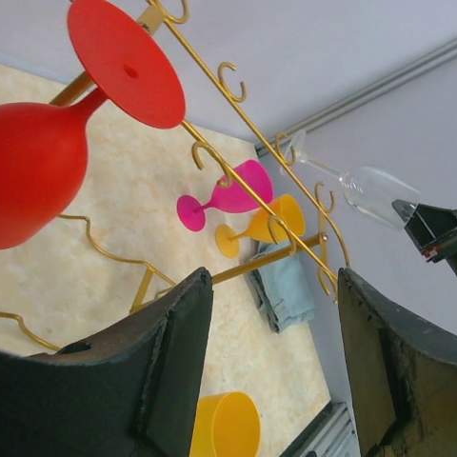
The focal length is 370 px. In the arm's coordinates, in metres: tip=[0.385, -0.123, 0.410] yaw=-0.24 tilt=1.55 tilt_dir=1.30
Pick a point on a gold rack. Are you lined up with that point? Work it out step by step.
Gold rack: pixel (155, 14)
Where the gripper would land if lowered vertically: left of the picture
Offset right in the picture ≈ -0.068 m, ignoring height (the point only appears right of the landing spot because of the viewpoint)
Offset up in the picture ≈ 0.191 m
Picture right, in the arm's axes = (cos(yaw), sin(yaw)) = (cos(-0.24), sin(-0.24)) = (0.971, -0.238)
Picture up, in the arm's axes = (-sin(yaw), cos(yaw)) = (0.238, 0.971)
Move = offset right × picture right + offset up × picture up = -0.068 × (0.971, -0.238) + 0.191 × (0.238, 0.971) = (-0.021, 0.202) m
New position = tip + move = (0.385, -0.123) + (-0.021, 0.202) = (0.364, 0.079) m
Length of the move = √((-0.021)² + 0.202²) = 0.203 m
Lined up (within 0.02 m)? 0.203 ≥ 0.02, so no
